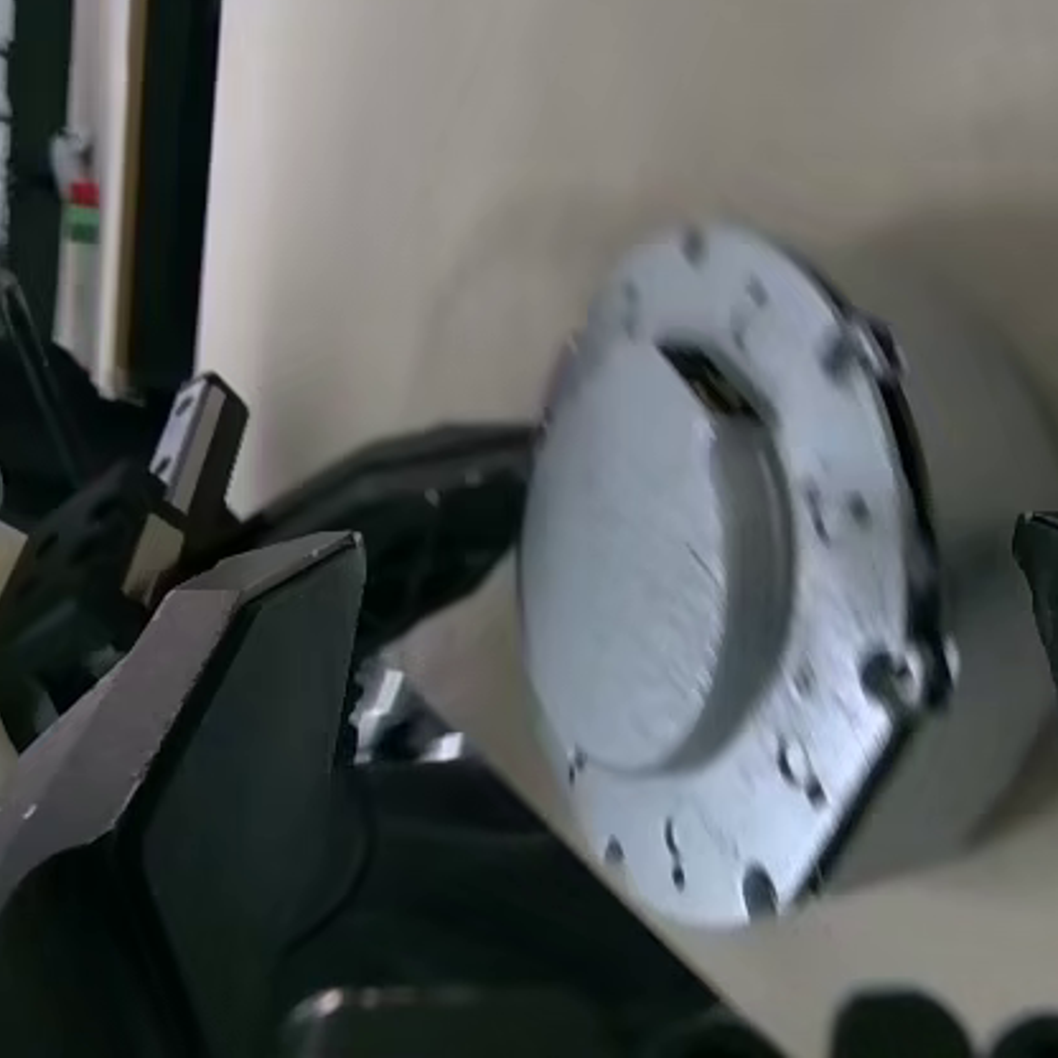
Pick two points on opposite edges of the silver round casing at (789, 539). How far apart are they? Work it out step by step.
True size ≈ 7.5 cm
Endpoints: (766, 913), (807, 268)
Size in the image = √((807 − 766)² + (913 − 268)²) = 646 px
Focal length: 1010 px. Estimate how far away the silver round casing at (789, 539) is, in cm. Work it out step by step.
Distance from the camera = focal length × true size ÷ size in the image = 1010 × 7.5 ÷ 646 = 11.7 cm
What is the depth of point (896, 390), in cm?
10.5
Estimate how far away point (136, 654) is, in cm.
7.1
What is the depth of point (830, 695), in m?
0.107
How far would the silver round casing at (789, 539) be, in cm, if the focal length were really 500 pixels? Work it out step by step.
Distance from the camera = focal length × true size ÷ size in the image = 500 × 7.5 ÷ 646 = 5.8 cm
